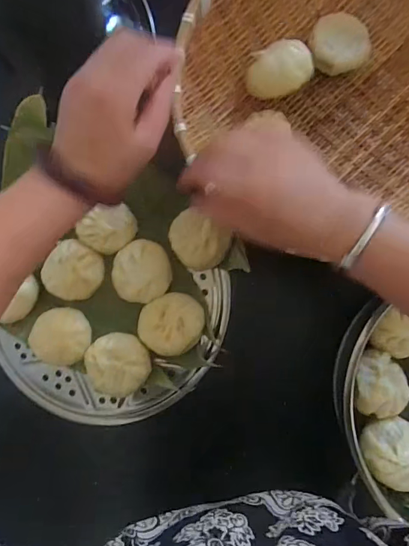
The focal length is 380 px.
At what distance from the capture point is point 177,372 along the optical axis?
468 millimetres

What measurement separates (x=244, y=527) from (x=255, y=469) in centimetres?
25.6

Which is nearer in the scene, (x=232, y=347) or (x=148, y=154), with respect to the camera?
(x=148, y=154)

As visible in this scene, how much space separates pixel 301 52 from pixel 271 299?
30.1cm

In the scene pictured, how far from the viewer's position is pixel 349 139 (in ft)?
1.536

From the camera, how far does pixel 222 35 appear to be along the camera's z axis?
44.3 cm

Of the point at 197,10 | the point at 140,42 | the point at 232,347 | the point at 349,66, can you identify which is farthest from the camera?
the point at 232,347

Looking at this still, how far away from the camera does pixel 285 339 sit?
52.2 cm

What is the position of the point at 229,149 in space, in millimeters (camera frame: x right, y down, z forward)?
(19, -95, 294)

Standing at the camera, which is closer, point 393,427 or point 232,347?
point 393,427

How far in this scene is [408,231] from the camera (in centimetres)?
29.3

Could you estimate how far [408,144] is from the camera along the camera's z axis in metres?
0.454

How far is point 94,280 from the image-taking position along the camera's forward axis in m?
0.459

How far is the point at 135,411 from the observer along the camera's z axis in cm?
47.7

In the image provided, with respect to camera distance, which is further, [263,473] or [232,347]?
[232,347]

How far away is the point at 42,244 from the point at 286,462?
0.407 metres

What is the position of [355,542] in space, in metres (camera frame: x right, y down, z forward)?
(0.099, 0.177, 0.251)

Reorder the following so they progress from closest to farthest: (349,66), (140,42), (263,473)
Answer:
(140,42), (349,66), (263,473)

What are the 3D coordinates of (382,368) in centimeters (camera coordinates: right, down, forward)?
(19.4, 10.4, 41.7)

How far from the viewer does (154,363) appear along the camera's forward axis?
0.471m

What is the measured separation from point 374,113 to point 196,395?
45.2 cm

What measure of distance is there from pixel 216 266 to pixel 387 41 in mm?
344

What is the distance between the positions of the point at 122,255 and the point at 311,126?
28.0 centimetres
